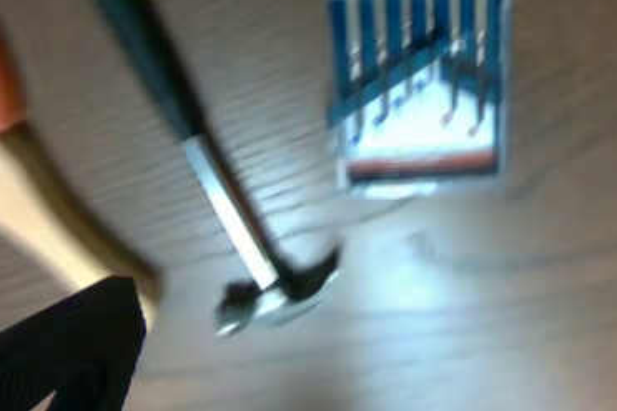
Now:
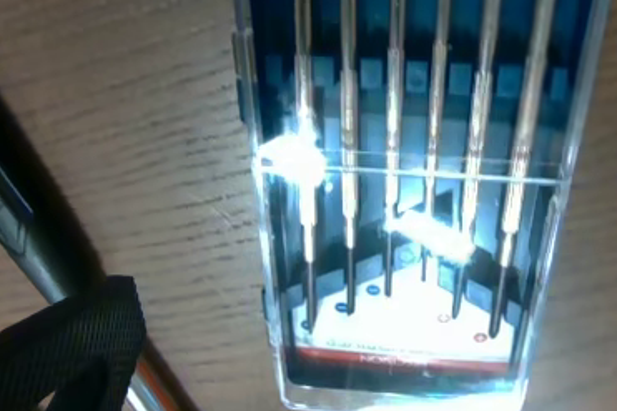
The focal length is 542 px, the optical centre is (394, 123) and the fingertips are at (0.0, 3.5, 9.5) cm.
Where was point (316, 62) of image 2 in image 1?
out of view
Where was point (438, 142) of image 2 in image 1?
out of view
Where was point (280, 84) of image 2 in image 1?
out of view
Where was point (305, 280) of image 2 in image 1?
[350, 101]
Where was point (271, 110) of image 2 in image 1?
out of view
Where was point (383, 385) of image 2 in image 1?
[411, 178]
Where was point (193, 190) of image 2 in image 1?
[272, 46]
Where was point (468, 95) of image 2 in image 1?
out of view
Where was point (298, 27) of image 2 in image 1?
out of view
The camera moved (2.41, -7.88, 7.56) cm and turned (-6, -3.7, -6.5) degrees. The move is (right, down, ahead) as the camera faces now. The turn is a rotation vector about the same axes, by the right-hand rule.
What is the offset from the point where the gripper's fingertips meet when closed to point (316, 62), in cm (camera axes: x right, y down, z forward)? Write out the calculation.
Same point in image 1: out of view, so can't triangulate
Depth by eye: about 11.8 cm
Right of the camera = (x - centre x) * depth / focal length = (316 - 394) * 11.8 / 542 = -1.7 cm
Down from the camera = (y - centre y) * depth / focal length = (62 - 123) * 11.8 / 542 = -1.3 cm
From the fingertips = (right, down, depth) - fingertips = (-1.7, -1.3, 11.8) - (0.0, 3.5, 9.5) = (-1.7, -4.8, 2.3) cm
Would the fingertips close on that exact spot? no
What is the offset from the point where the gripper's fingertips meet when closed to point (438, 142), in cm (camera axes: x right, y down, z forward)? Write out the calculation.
Same point in image 1: out of view, so can't triangulate
Depth by eye: about 12.6 cm
Right of the camera = (x - centre x) * depth / focal length = (438 - 394) * 12.6 / 542 = 1.0 cm
Down from the camera = (y - centre y) * depth / focal length = (142 - 123) * 12.6 / 542 = 0.4 cm
From the fingertips = (right, down, depth) - fingertips = (1.0, 0.4, 12.6) - (0.0, 3.5, 9.5) = (1.0, -3.1, 3.1) cm
Would the fingertips close on that exact spot? no
